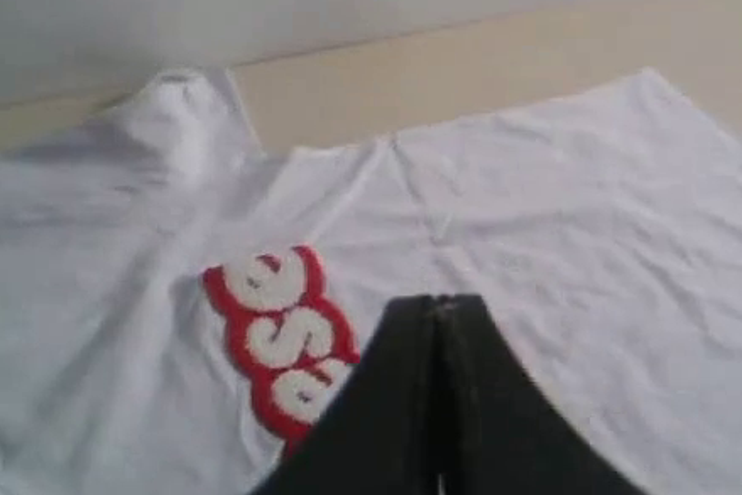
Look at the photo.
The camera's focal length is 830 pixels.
Question: sideways move needed to align with the T-shirt @ x=80, y=386? Give it in inches. A rough figure will do.
Answer: 7 left

Question: According to the camera on the gripper, do we move up or down to point at the T-shirt @ x=80, y=386?
Answer: down

